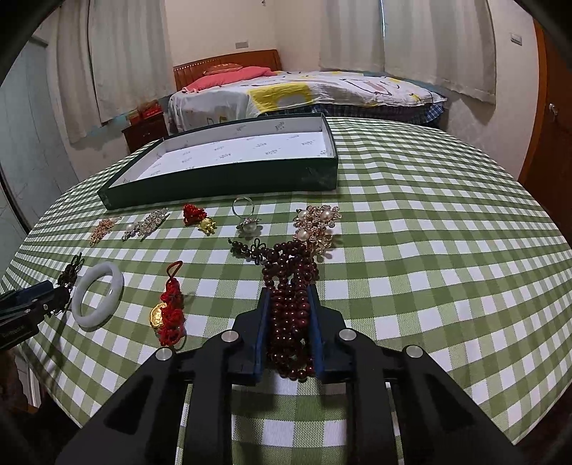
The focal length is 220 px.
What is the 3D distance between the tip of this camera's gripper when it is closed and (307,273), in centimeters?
2.0

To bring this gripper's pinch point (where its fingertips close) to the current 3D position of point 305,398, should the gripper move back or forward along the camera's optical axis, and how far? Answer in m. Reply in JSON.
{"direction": "back", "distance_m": 0.043}

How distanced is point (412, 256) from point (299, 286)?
0.090 m

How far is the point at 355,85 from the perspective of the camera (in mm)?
781

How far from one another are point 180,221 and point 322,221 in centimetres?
14.0

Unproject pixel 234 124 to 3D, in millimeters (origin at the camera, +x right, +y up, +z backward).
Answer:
(-99, 212, -357)

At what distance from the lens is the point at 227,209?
0.205 meters

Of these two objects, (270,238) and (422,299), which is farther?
(270,238)

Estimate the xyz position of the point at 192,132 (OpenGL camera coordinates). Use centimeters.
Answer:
(-19.1, 21.3, -36.7)

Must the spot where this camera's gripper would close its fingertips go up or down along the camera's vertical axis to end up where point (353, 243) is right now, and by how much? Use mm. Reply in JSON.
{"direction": "up", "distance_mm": 34}

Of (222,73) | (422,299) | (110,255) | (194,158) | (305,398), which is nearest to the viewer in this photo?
(305,398)

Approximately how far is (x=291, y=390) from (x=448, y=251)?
0.492 feet

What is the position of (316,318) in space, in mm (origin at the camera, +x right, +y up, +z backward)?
(12, -33, -87)

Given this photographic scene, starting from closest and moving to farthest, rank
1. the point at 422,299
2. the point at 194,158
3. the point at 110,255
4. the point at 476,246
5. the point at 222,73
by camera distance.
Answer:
the point at 422,299 → the point at 476,246 → the point at 110,255 → the point at 194,158 → the point at 222,73

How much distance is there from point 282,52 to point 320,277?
316.6 cm

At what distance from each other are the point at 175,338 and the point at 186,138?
396 mm

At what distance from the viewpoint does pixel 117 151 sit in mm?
1786

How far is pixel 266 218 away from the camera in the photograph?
19.0 centimetres

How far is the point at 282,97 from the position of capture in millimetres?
577

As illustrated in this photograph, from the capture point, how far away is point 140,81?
1.441m

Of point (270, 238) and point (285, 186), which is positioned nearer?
point (270, 238)

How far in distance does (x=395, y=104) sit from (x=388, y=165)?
0.909 metres

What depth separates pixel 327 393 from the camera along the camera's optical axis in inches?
3.42

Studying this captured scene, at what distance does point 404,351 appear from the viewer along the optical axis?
0.060m

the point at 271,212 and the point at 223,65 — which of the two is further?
the point at 223,65

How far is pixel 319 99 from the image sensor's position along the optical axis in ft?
2.092

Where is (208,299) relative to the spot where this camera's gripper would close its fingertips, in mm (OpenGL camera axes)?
(-53, -3, -5)
